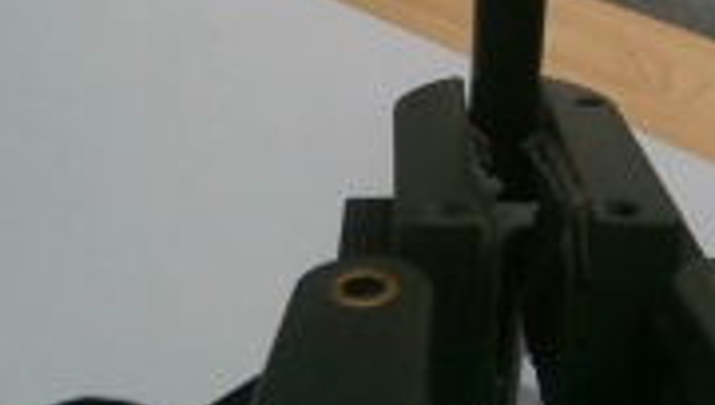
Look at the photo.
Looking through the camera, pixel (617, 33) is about 43.8 cm away.
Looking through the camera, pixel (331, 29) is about 43.1 cm away.
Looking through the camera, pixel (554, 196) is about 8.5 cm away.
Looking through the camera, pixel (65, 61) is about 43.7 cm away.
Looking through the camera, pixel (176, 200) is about 36.7 cm away.
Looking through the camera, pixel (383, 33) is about 42.5 cm away.
